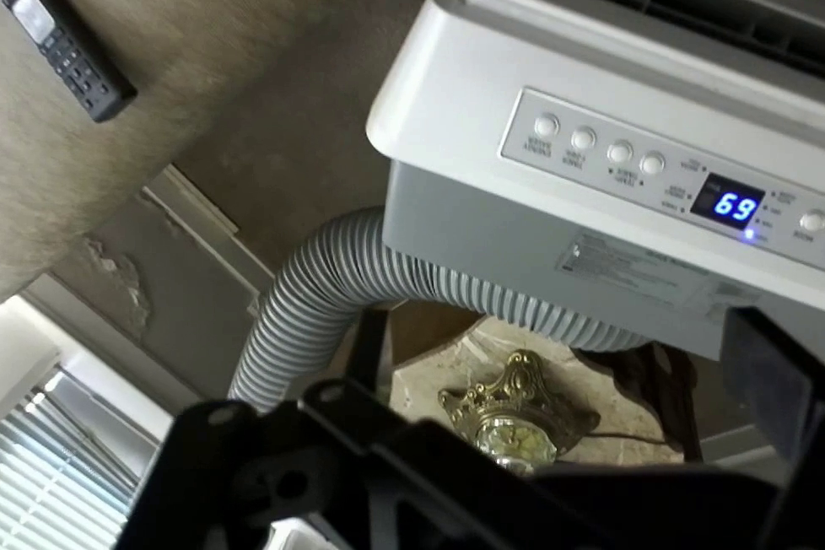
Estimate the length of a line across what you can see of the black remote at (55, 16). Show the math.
Physical size ≈ 4.5 cm
Edge pixels: (30, 36), (70, 5)
Size in pixels = √((70 − 30)² + (36 − 5)²) = 51 px
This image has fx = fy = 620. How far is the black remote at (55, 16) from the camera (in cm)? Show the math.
Depth = focal length × physical size / size in pixels = 620 × 4.5 / 51 = 54.7 cm
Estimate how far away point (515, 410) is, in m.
0.858
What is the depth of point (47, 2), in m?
0.526
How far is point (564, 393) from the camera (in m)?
0.901
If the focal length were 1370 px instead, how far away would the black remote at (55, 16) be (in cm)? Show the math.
Depth = focal length × physical size / size in pixels = 1370 × 4.5 / 51 = 120.9 cm
